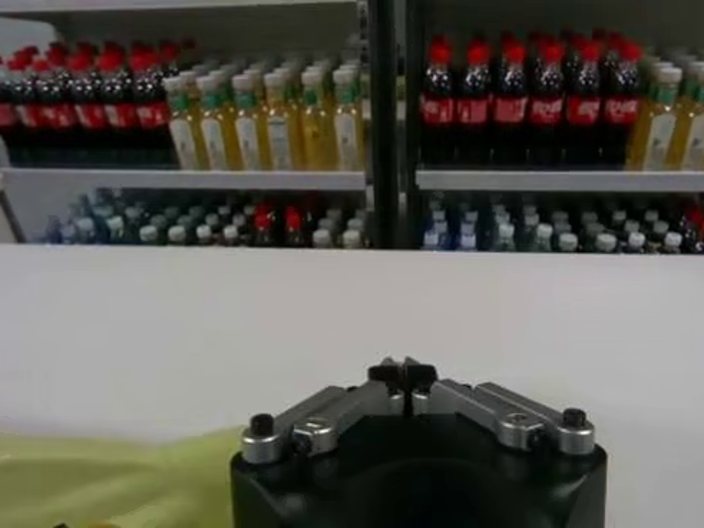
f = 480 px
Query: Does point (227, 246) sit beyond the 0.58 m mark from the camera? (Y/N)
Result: Y
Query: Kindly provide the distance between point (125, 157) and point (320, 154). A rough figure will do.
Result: It comes to 46 cm.
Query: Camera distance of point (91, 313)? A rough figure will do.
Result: It's roughly 46 cm from the lens.
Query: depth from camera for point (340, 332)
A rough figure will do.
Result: Depth: 40 cm.
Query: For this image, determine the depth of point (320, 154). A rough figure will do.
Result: The depth is 104 cm.
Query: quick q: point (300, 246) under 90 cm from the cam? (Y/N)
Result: N
